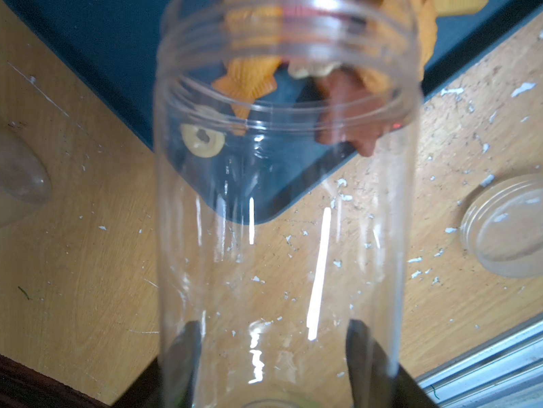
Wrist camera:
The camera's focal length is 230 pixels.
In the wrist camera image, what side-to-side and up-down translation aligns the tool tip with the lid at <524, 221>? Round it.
17 cm right; 1 cm up
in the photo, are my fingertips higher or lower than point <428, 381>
Higher
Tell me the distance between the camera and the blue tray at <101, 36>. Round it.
13 cm
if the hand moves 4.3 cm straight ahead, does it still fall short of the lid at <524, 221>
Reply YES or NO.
YES
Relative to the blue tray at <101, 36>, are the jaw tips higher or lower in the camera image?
Lower
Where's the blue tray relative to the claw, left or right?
Left
